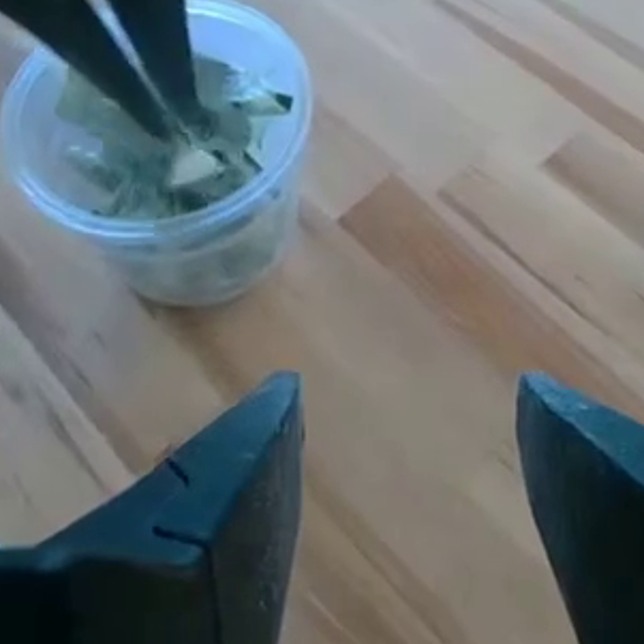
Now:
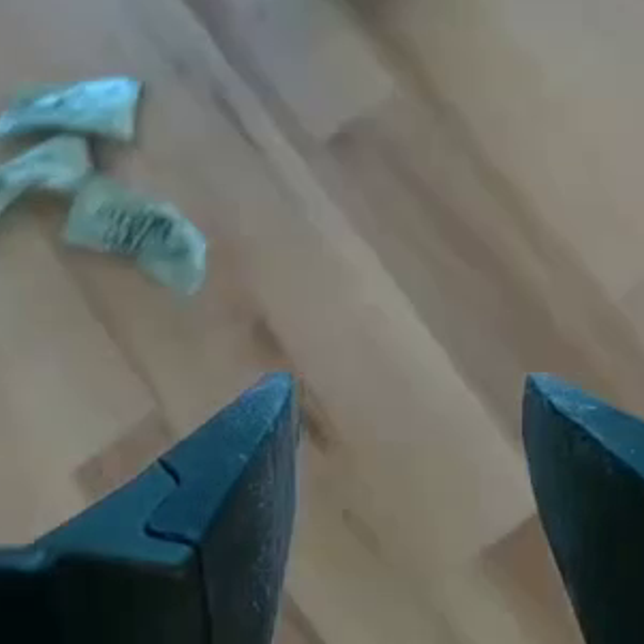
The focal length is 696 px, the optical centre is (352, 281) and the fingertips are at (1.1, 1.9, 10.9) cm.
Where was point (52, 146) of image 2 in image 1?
out of view
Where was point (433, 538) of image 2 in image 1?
out of view
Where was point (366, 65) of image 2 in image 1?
[194, 382]
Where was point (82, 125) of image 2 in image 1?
out of view
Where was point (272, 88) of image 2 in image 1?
[106, 408]
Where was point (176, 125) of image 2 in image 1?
[8, 448]
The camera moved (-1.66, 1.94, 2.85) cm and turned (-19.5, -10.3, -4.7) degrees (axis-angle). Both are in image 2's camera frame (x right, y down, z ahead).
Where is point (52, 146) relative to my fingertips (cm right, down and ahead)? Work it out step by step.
In image 1: out of view, so can't triangulate
Estimated depth ≈ 25.7 cm
Right of the camera = (x − centre x) × depth ÷ focal length = (52 − 352) × 25.7 ÷ 696 = -11.1 cm
Down from the camera = (y − centre y) × depth ÷ focal length = (146 − 281) × 25.7 ÷ 696 = -5.0 cm
Offset = (right, down, depth) − fingertips = (-11.1, -5.0, 25.7) − (1.1, 1.9, 10.9) = (-12.2, -6.9, 14.8) cm
Would the fingertips close on that exact spot? no
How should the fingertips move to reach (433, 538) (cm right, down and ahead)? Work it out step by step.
In image 1: out of view, so can't triangulate
Estimated depth ≈ 22.4 cm
Right of the camera = (x − centre x) × depth ÷ focal length = (433 − 352) × 22.4 ÷ 696 = 2.6 cm
Down from the camera = (y − centre y) × depth ÷ focal length = (538 − 281) × 22.4 ÷ 696 = 8.3 cm
Offset = (right, down, depth) − fingertips = (2.6, 8.3, 22.4) − (1.1, 1.9, 10.9) = (1.5, 6.4, 11.5) cm
Would the fingertips close on that exact spot? no
